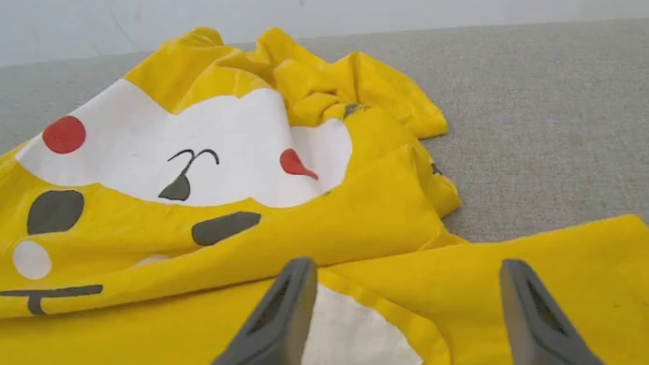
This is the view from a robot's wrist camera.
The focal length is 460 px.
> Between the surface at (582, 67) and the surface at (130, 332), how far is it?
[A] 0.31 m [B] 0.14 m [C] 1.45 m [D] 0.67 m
[A] 0.31 m
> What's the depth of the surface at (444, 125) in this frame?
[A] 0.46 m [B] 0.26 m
[B] 0.26 m
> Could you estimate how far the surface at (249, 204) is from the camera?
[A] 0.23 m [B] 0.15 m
[A] 0.23 m
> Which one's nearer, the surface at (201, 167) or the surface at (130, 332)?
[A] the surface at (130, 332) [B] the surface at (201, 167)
[A] the surface at (130, 332)
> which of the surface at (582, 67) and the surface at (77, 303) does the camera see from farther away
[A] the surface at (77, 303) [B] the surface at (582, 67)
[B] the surface at (582, 67)
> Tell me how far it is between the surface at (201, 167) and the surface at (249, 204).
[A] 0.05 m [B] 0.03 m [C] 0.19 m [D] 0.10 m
[A] 0.05 m
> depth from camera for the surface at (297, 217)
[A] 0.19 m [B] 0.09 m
[A] 0.19 m
